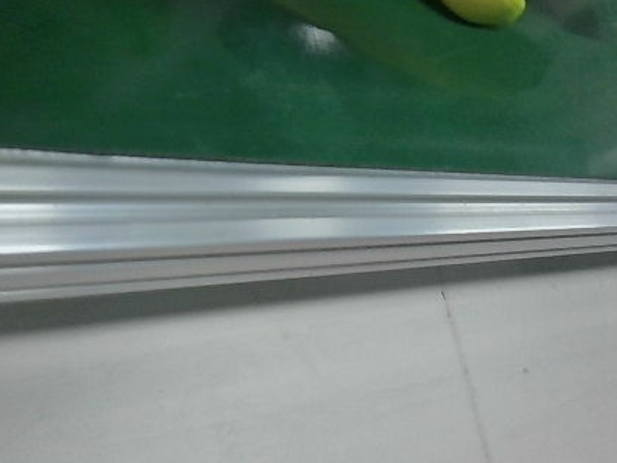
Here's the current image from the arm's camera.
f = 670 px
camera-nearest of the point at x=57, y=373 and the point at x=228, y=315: the point at x=57, y=373
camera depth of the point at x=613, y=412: 52.3 cm
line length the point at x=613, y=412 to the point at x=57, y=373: 42.4 cm
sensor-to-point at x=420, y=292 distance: 45.4 cm
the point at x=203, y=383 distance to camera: 35.1 cm
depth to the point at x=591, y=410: 51.0 cm
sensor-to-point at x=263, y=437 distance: 35.8 cm
